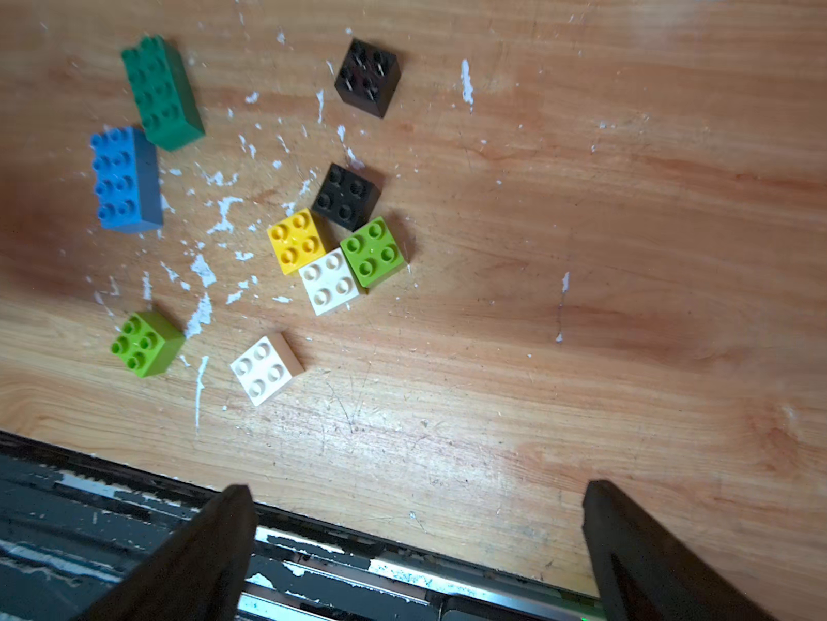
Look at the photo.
Operator: Tell me the end-effector-frame translation to the lego at (155, 65). Give it in cm.
Robot: left by 18.7 / up by 11.7 / forward by 22.2
Operator: hey which is nearer the gripper tips, the blue brick at (127, 190) or the lime brick at (148, 343)?
Robot: lime brick
Operator: Give the up/down error between the gripper's forward axis and the yellow brick at (296, 240), measured in the wrist camera view. Give it in cm.
Robot: up by 2.0
Operator: Sideways move to line up with the yellow brick at (296, 240), please. Give it in cm.
Robot: left by 8.2
Operator: What forward distance along the tool axis separates the fingertips from the yellow brick at (296, 240)? Give it in cm.
Robot: 15.9
